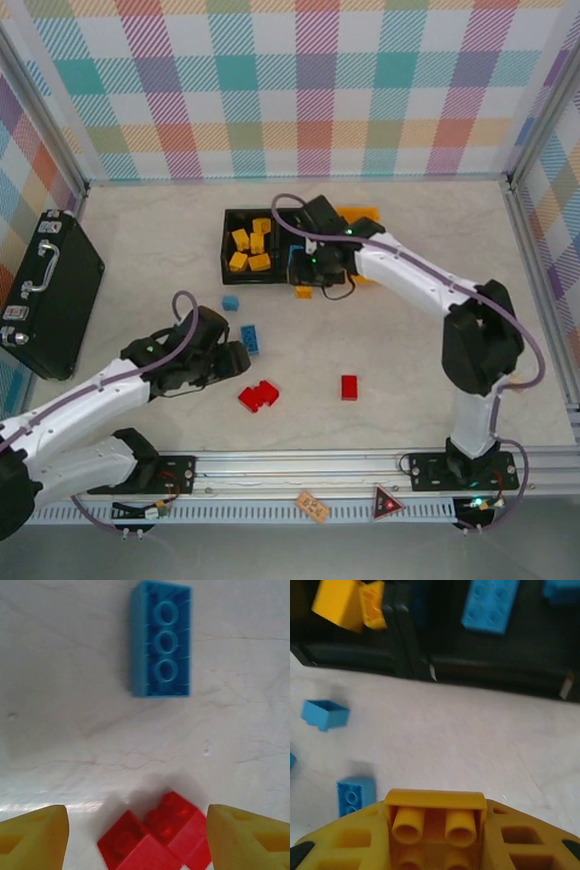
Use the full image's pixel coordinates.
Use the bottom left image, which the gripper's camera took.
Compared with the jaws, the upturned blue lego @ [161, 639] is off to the right.
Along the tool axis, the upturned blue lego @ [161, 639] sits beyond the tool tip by 0.086 metres.
